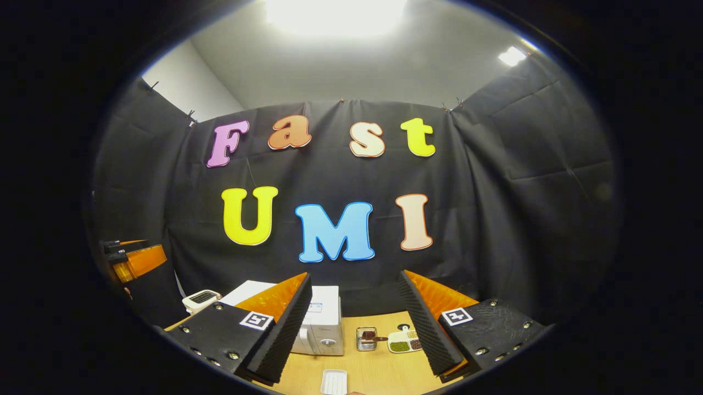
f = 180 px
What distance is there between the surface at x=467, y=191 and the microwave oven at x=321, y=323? about 941 mm
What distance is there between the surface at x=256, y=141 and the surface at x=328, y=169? about 433 mm
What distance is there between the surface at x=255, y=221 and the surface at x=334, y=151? about 530 mm
